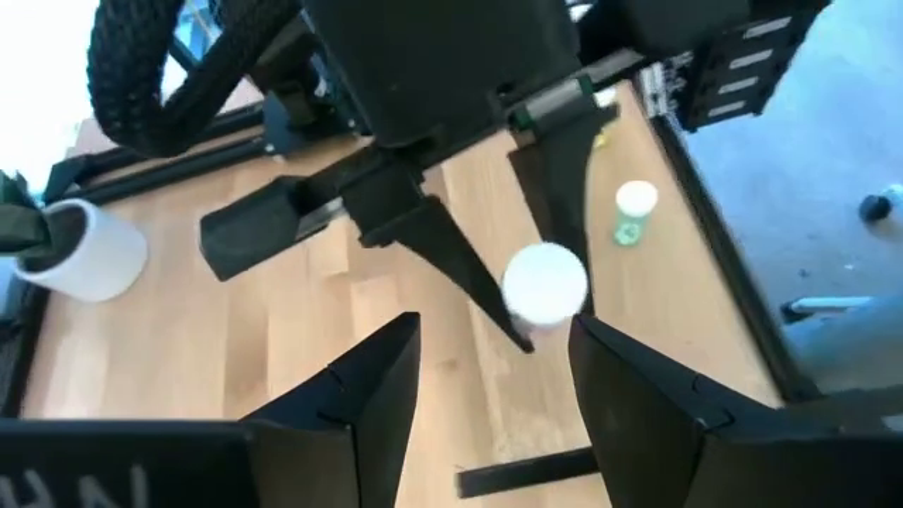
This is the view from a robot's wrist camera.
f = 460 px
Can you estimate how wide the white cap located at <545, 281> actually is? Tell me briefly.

28 mm wide.

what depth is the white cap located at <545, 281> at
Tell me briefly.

I'd estimate 149 mm.

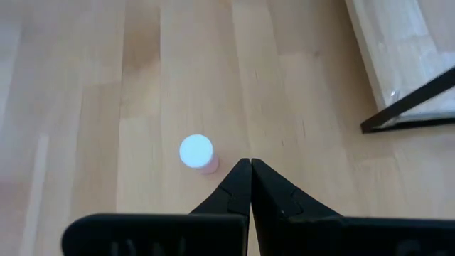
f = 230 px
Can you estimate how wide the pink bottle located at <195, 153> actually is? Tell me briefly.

28 mm wide.

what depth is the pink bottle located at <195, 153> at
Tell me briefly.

I'd estimate 177 mm.

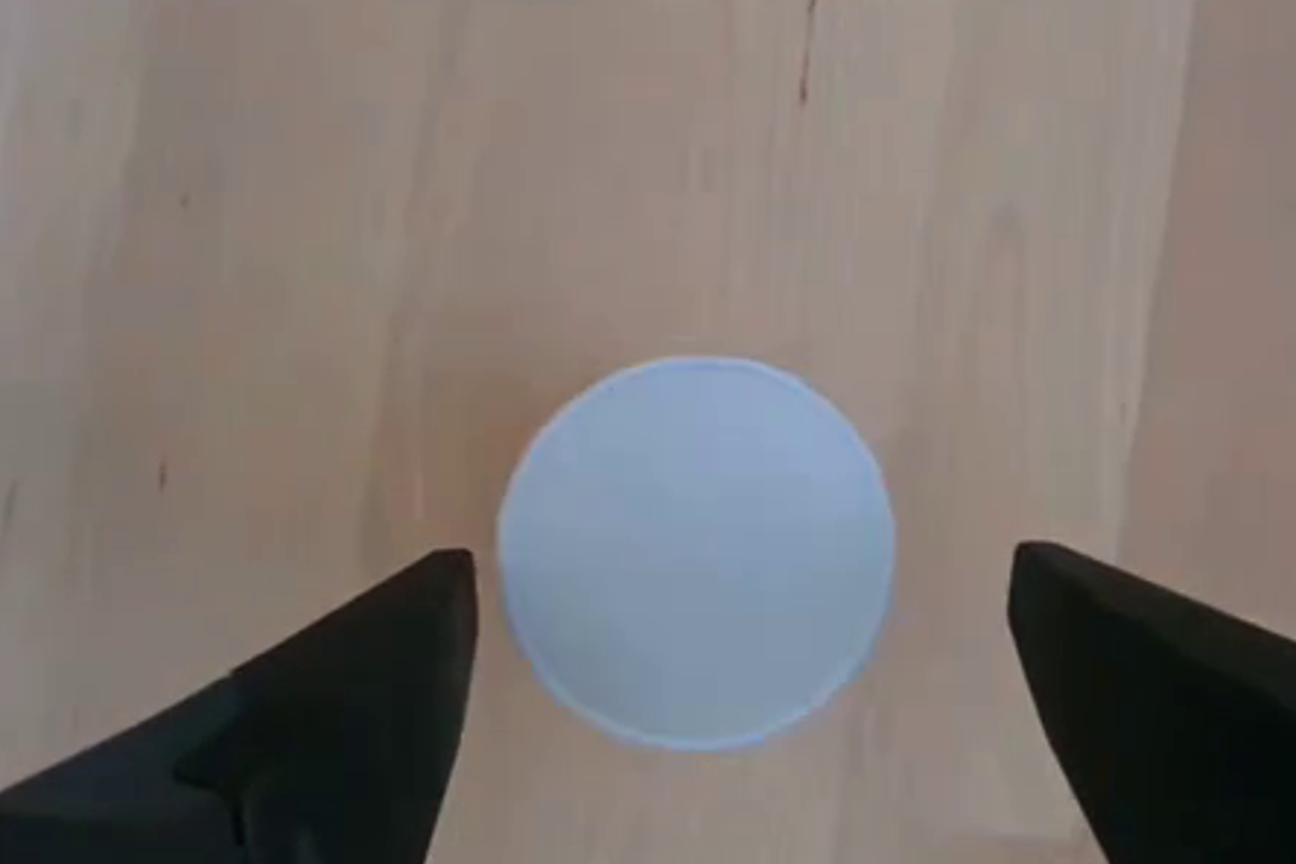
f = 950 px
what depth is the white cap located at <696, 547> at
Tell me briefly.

I'd estimate 107 mm.

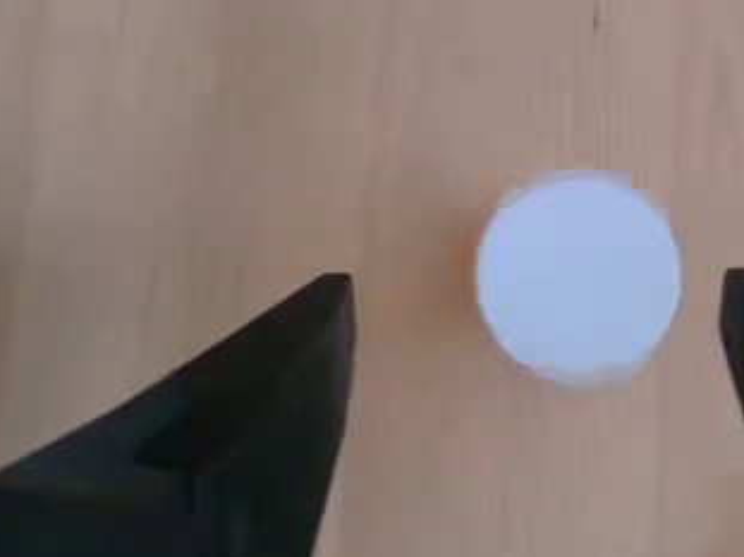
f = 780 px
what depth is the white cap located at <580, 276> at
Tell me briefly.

I'd estimate 170 mm.

